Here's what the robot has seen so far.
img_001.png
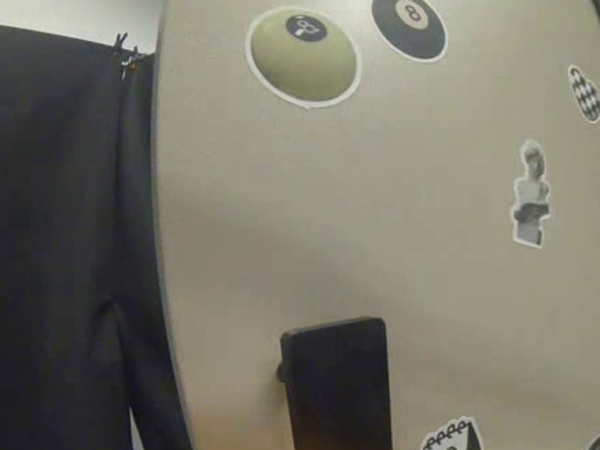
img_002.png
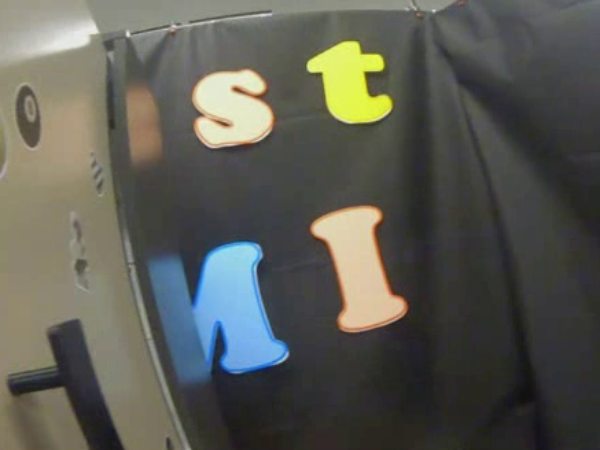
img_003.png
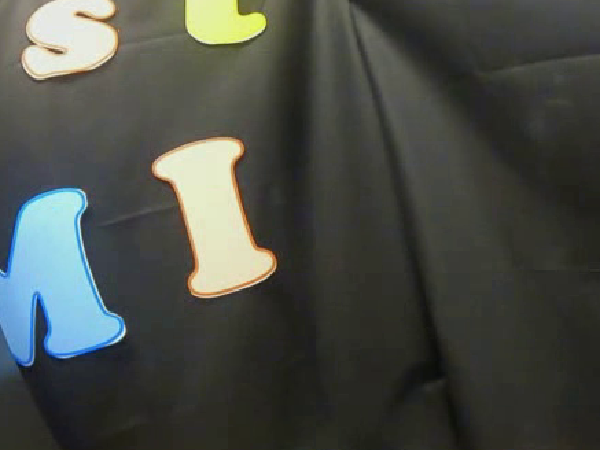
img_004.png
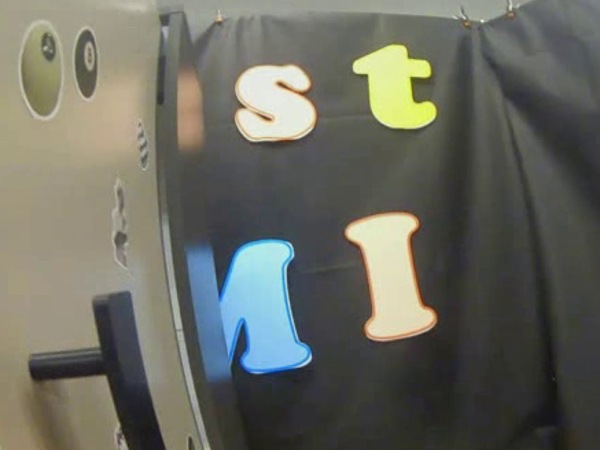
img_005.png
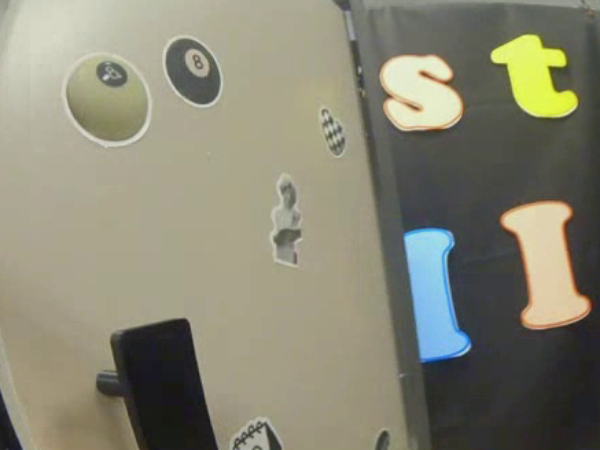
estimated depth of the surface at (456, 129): 91.6 cm.
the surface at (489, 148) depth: 89.8 cm.
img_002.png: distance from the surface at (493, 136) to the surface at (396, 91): 29.0 cm.
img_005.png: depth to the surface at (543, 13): 100.0 cm.
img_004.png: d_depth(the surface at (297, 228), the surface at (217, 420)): 52.6 cm.
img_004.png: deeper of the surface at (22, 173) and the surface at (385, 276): The surface at (385, 276).
